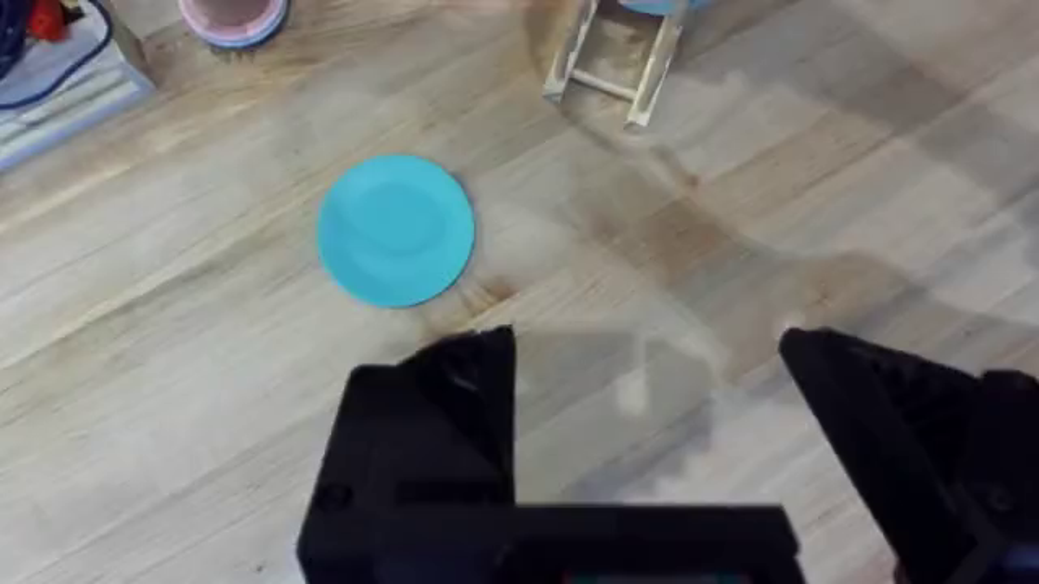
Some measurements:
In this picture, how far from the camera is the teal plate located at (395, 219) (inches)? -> 17.3
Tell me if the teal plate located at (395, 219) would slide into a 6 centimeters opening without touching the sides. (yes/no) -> No
